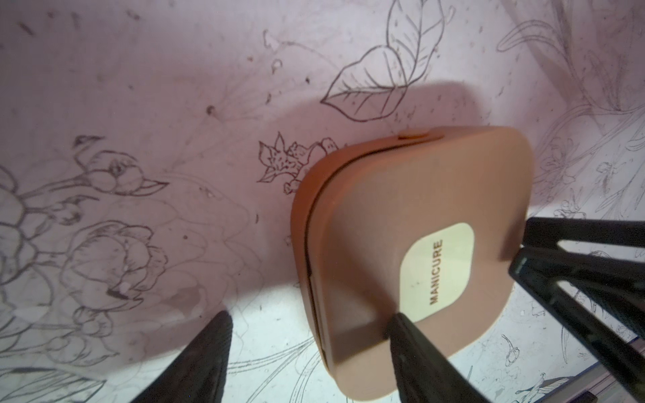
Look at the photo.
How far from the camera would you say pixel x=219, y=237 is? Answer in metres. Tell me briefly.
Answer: The z-distance from the camera to pixel x=219, y=237 is 0.09 metres.
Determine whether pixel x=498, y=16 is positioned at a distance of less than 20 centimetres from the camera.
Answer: yep
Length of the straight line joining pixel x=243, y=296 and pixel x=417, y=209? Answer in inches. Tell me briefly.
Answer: Pixel x=243, y=296 and pixel x=417, y=209 sit about 3 inches from each other.
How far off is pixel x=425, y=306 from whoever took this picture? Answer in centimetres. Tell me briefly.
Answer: Along the camera's viewing axis, pixel x=425, y=306 is 10 centimetres out.
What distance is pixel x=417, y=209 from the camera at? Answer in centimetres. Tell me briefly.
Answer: Pixel x=417, y=209 sits 8 centimetres from the camera.
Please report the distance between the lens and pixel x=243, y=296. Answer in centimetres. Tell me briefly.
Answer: In camera coordinates, pixel x=243, y=296 has a depth of 10 centimetres.
